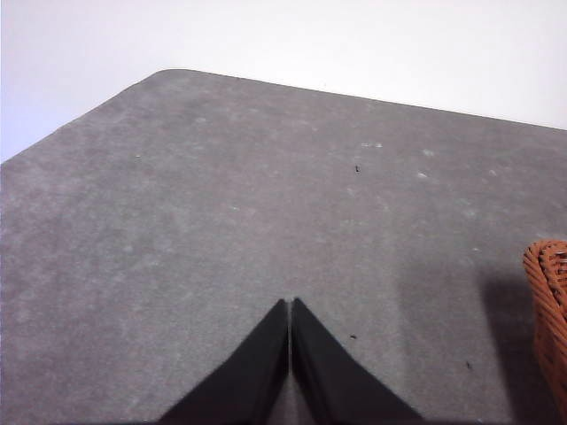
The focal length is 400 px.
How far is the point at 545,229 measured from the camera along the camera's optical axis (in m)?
0.416

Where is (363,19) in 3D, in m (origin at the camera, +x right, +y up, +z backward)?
(0.111, 0.310, -0.653)

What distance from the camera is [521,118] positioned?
0.708m

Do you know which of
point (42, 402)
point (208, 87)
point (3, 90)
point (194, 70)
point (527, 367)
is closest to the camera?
point (42, 402)

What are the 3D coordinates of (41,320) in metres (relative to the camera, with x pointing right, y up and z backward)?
(-0.156, -0.067, -0.249)

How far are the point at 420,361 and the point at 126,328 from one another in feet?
0.617

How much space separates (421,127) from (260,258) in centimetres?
41.7

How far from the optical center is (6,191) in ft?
1.169

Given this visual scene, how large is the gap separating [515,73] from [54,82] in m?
0.837

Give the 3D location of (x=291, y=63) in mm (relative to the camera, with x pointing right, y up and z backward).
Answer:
(-7, 260, -704)

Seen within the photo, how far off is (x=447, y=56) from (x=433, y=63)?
2.4cm

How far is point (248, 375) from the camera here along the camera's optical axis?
0.082 meters

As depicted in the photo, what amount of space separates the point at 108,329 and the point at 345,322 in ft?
0.504

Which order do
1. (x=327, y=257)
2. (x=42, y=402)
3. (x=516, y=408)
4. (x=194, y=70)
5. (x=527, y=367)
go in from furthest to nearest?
(x=194, y=70) > (x=327, y=257) > (x=527, y=367) > (x=516, y=408) > (x=42, y=402)

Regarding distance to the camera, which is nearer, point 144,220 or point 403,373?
point 403,373

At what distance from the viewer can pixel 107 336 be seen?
247 millimetres

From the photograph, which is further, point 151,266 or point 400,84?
point 400,84

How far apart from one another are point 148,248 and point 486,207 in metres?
0.350

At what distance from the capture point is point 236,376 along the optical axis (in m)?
0.082

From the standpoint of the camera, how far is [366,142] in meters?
0.551

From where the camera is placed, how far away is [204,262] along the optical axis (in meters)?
0.313

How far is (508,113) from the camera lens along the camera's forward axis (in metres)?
0.706

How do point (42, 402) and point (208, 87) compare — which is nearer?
point (42, 402)
